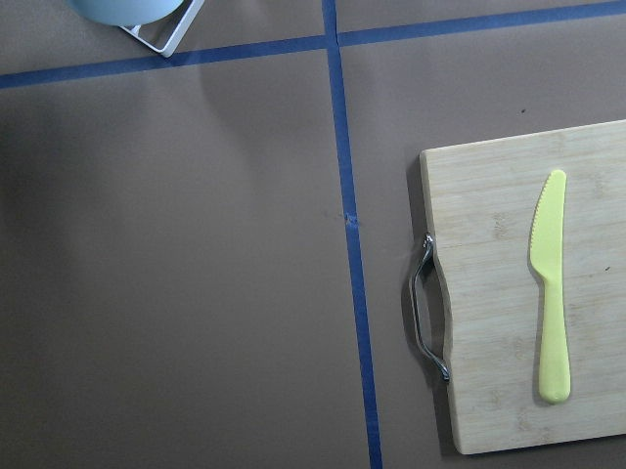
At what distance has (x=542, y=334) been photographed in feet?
1.097

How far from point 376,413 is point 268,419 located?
0.277ft

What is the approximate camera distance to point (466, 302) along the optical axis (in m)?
0.335

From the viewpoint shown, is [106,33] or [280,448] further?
[280,448]

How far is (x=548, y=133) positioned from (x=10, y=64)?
39.5cm

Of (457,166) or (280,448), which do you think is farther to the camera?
(280,448)

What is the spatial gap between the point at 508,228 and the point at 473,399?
13.1 centimetres

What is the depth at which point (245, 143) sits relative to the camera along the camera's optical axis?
0.339 meters

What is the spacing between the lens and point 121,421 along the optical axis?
14.00 inches

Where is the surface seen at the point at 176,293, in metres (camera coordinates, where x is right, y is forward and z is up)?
(-0.105, 0.348, -0.043)

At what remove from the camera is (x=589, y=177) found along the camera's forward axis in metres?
0.326

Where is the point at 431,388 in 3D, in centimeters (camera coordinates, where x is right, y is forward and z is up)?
(9.2, 35.5, -11.8)

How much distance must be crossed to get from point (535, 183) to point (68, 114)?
0.345 metres

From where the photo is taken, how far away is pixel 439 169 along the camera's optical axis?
1.072 feet

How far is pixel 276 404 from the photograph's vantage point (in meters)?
0.356

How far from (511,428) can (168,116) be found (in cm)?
34.7

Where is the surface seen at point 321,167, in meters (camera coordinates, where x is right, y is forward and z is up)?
(0.006, 0.340, 0.052)

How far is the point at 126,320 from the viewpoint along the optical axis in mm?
350

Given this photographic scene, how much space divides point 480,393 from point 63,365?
32.0 centimetres

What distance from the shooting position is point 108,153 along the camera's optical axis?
0.339 meters
